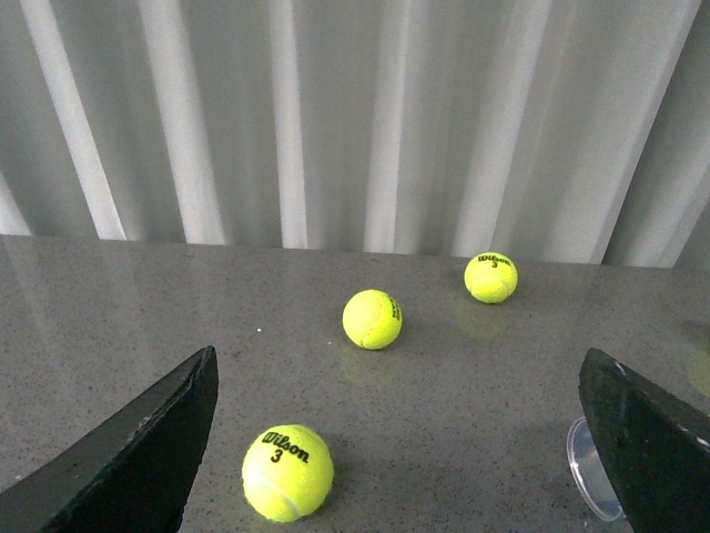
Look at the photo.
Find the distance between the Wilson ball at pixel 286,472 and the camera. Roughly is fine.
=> 31 centimeters
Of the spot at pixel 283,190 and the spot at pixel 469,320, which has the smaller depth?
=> The spot at pixel 469,320
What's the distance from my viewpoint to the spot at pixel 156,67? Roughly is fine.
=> 57 centimeters
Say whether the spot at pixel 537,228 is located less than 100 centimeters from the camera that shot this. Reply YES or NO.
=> YES
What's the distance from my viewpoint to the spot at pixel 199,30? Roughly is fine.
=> 55 centimeters
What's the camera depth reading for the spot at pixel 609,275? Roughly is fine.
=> 69 centimeters
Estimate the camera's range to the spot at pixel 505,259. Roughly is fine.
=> 59 centimeters
